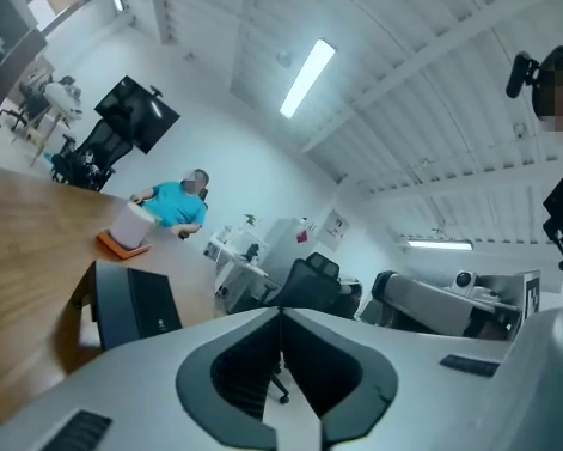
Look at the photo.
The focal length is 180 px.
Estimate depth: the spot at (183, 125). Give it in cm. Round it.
259 centimeters.
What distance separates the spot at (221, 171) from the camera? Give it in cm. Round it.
288 centimeters.
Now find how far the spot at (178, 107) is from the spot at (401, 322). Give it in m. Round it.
3.73 meters.
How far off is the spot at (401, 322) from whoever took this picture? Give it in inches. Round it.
5 inches.
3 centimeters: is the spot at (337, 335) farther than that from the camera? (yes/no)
Yes.
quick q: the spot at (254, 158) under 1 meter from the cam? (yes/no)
No.
